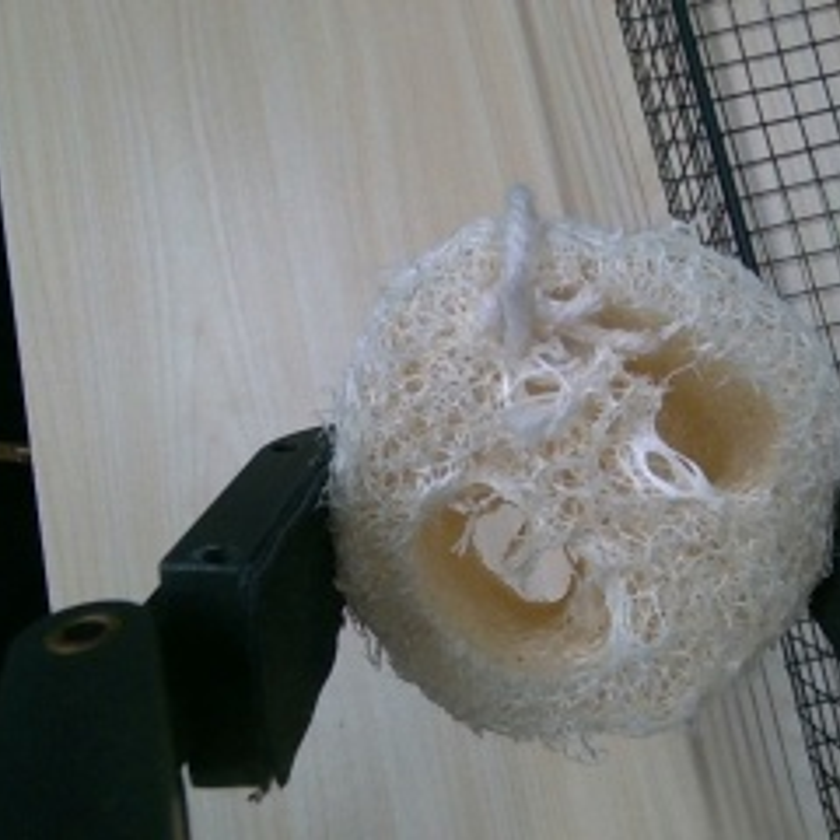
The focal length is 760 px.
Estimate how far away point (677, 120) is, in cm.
27.6
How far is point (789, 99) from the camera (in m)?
0.273
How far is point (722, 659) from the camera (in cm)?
7.6
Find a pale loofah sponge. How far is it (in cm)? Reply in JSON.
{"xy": [593, 418], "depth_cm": 7.5}
